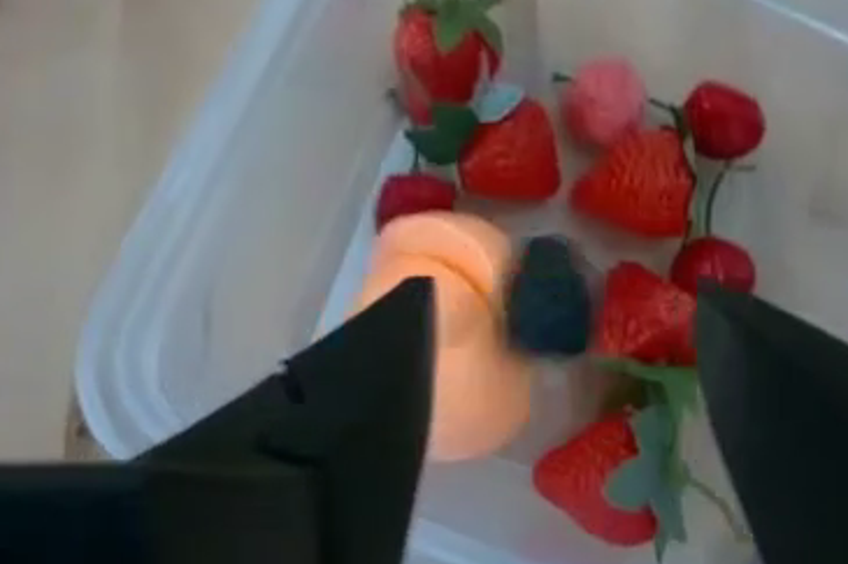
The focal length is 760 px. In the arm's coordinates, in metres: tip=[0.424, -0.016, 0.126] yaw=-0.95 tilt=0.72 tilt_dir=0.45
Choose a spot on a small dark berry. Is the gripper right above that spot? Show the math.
Small dark berry: pixel (551, 293)
Spot straight below the gripper: (506, 363)
Gap right in the image: about 0.011 m
Gap up in the image: about 0.015 m
Image right, in the arm's axes = (cos(yaw), sin(yaw)) = (cos(-0.95), sin(-0.95)) = (0.582, -0.813)
Image up, in the arm's axes = (-sin(yaw), cos(yaw)) = (0.813, 0.582)
Move = gap right * image right + gap up * image up = 0.011 * (0.582, -0.813) + 0.015 * (0.813, 0.582) = (0.019, 0.000) m
Goal = tip + move = (0.424, -0.016) + (0.019, 0.000) = (0.443, -0.016) m
Length of the move = sqrt(0.019^2 + 0.000^2) = 0.019 m
Lined up (within 0.02 m)? 0.019 < 0.02, so yes
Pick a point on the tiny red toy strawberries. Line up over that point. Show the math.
Tiny red toy strawberries: pixel (637, 189)
Spot straight below the gripper: (506, 363)
Gap right in the image: about 0.044 m
Gap up in the image: about 0.055 m
Image right, in the arm's axes = (cos(yaw), sin(yaw)) = (cos(-0.95), sin(-0.95)) = (0.582, -0.813)
Image up, in the arm's axes = (-sin(yaw), cos(yaw)) = (0.813, 0.582)
Move = gap right * image right + gap up * image up = 0.044 * (0.582, -0.813) + 0.055 * (0.813, 0.582) = (0.070, -0.004) m
Goal = tip + move = (0.424, -0.016) + (0.070, -0.004) = (0.494, -0.020) m
Length of the move = sqrt(0.070^2 + (-0.004)^2) = 0.070 m
Lined up before the move (within 0.02 m)? 0.070 >= 0.02, so no
